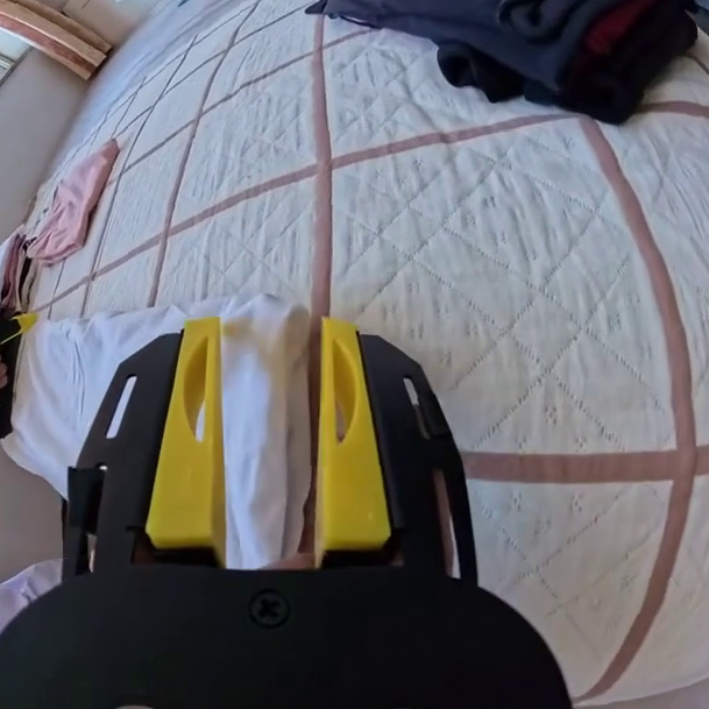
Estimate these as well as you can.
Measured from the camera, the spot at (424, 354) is 7 inches away.
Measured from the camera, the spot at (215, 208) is 11 inches away.
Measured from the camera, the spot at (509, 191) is 7 inches away.
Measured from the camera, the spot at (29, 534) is 40 inches away.
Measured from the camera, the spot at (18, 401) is 19 inches away.
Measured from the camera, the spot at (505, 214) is 7 inches away.
